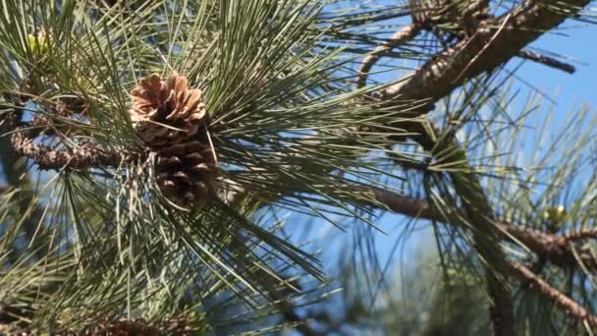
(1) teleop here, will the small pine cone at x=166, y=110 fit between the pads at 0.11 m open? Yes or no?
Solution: Yes.
